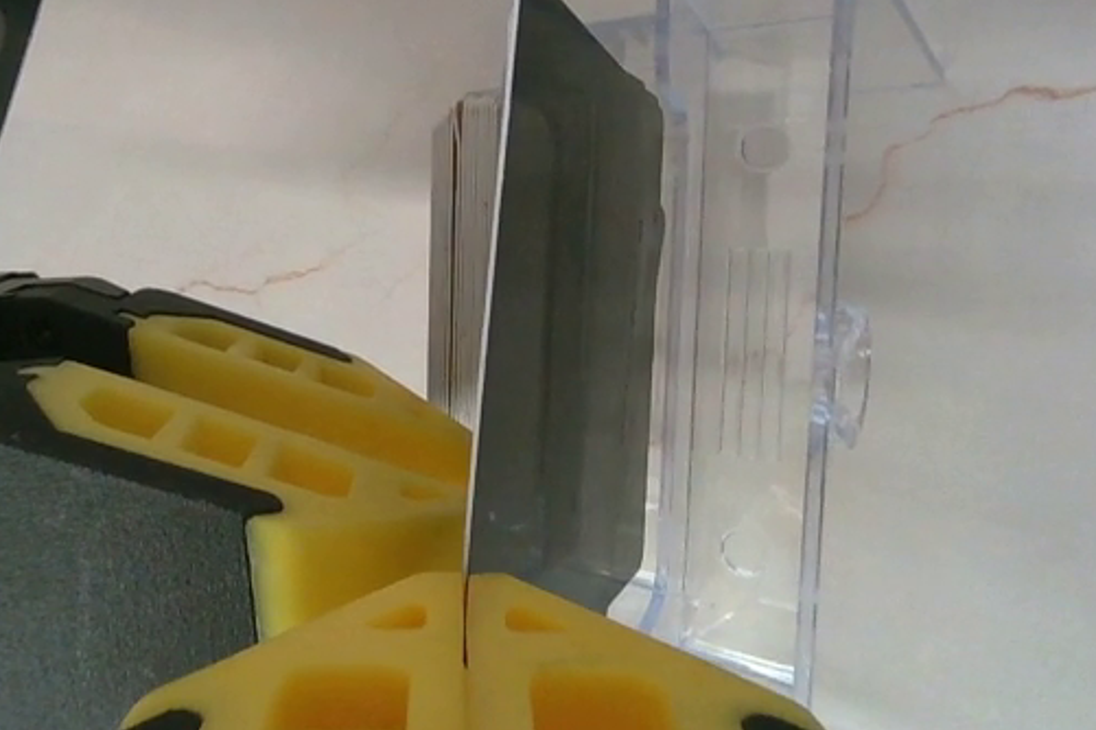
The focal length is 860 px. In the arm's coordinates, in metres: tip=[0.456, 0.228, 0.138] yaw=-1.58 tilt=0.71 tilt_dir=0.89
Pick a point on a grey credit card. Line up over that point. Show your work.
Grey credit card: pixel (556, 519)
Where the gripper would land: (580, 551)
Error right in the picture: about -0.003 m
Error up in the picture: about 0.005 m
Picture right, in the arm's axes = (cos(yaw), sin(yaw)) = (cos(-1.58), sin(-1.58)) = (-0.009, -1.000)
Picture up, in the arm's axes = (-sin(yaw), cos(yaw)) = (1.000, -0.009)
Move = error right * picture right + error up * picture up = -0.003 * (-0.009, -1.000) + 0.005 * (1.000, -0.009) = (0.005, 0.003) m
New position = tip + move = (0.456, 0.228) + (0.005, 0.003) = (0.461, 0.231) m
Length of the move = sqrt(0.005^2 + 0.003^2) = 0.006 m
Lined up already (within 0.02 m)? 0.006 < 0.02, so yes
